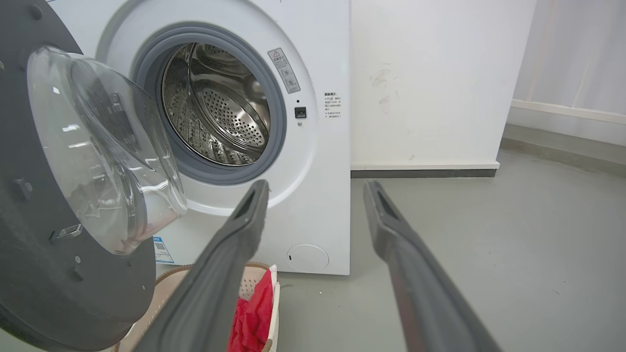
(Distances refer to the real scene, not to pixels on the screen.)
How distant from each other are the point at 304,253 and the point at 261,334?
0.21 m

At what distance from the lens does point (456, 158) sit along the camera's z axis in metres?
1.08

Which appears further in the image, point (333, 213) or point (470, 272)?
point (470, 272)

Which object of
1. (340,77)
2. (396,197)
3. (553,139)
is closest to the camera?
(340,77)

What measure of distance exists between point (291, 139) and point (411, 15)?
28.57 inches

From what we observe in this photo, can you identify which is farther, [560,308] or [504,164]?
[504,164]

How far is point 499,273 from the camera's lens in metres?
0.66

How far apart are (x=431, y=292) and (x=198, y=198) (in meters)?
0.64

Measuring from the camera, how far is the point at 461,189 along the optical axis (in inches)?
40.52

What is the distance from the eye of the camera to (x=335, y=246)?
2.032 ft

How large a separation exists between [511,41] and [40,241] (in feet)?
4.19

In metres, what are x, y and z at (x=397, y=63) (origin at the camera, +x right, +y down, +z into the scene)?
(0.339, -0.426, 0.933)

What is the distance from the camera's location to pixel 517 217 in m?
0.85

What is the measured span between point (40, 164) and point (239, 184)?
401 millimetres

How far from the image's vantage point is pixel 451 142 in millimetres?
1047

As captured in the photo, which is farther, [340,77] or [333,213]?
[333,213]

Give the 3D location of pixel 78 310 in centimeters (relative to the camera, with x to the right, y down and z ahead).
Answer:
(-19.6, 11.7, 19.5)

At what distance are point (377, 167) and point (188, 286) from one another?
113.5 centimetres

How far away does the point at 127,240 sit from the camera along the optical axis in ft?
0.87

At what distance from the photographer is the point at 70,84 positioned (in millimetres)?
244

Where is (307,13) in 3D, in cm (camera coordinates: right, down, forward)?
(-0.3, -25.7, 38.4)

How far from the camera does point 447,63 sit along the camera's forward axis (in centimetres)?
91.2

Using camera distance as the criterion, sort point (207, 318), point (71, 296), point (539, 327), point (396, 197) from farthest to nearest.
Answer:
point (396, 197), point (539, 327), point (71, 296), point (207, 318)
